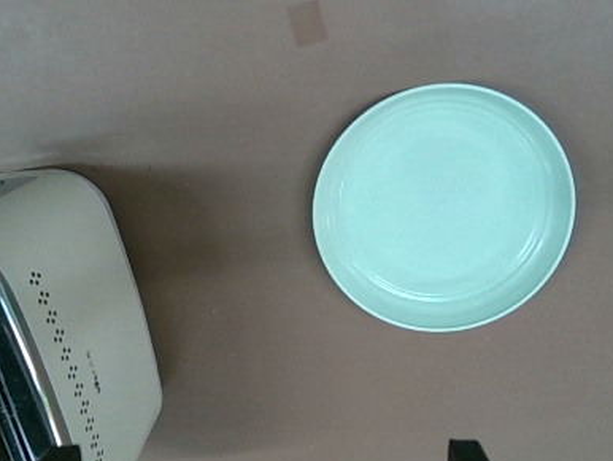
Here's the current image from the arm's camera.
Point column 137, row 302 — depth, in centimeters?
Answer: 50.8
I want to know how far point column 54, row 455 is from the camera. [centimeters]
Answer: 14.2
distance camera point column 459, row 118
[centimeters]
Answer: 46.2
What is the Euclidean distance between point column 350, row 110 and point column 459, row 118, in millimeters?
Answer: 83
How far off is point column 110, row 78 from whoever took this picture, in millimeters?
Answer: 475
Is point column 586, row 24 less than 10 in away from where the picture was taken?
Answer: No
